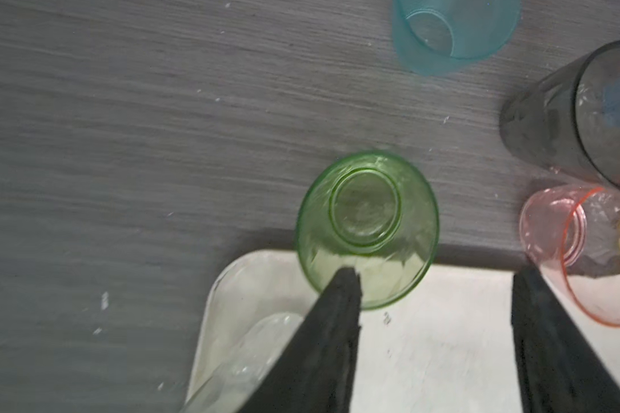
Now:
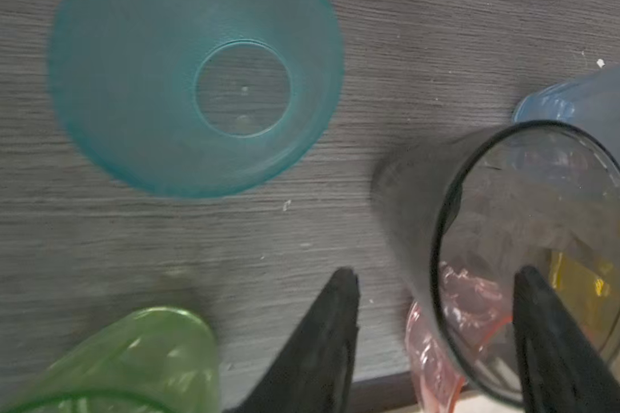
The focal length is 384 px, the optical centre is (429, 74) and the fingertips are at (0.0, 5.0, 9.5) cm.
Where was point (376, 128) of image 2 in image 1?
[504, 78]
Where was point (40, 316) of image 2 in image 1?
[314, 155]
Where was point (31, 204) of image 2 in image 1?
[313, 91]
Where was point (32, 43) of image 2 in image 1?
[318, 1]
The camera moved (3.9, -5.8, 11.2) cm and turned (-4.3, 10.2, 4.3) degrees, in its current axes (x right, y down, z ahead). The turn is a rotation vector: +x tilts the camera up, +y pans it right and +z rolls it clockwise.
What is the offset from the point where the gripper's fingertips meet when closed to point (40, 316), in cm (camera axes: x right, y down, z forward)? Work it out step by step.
Match in image 1: (314, 155)
Lens distortion: small
With the camera's turn undone = (314, 155) rotated by (4.3, -10.2, -4.3) degrees = (243, 141)
Shift in x = 243 - 40 = 203 px
Pixels from centre = 243 - 429 = -186 px
Depth = (focal length * move right - pixels from centre * move ahead) / shift = (384 * 3.9 - (-186) * 11.2) / 203 = (1497.6 - (-2083.2)) / 203 = 3580.8 / 203 = 17.6 cm
Right of the camera: about -17.9 cm
Down from the camera: about 10.4 cm
Offset = (right, down, depth) - fingertips = (-17.9, 10.4, 17.6) - (0.0, 5.0, 9.5) = (-17.9, 5.4, 8.1) cm
Is that point where the fingertips would close? no
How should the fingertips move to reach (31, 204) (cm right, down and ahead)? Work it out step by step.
Match in image 1: (313, 91)
Lens distortion: small
With the camera's turn undone = (313, 91) rotated by (4.3, -10.2, -4.3) degrees = (234, 74)
Shift in x = 234 - 31 = 203 px
Pixels from centre = 234 - 429 = -195 px
Depth = (focal length * move right - pixels from centre * move ahead) / shift = (384 * 3.9 - (-195) * 11.2) / 203 = (1497.6 - (-2184)) / 203 = 3681.6 / 203 = 18.1 cm
Right of the camera: about -18.9 cm
Down from the camera: about 5.8 cm
Offset = (right, down, depth) - fingertips = (-18.9, 5.8, 18.1) - (0.0, 5.0, 9.5) = (-18.9, 0.8, 8.6) cm
Is that point where the fingertips would close? no
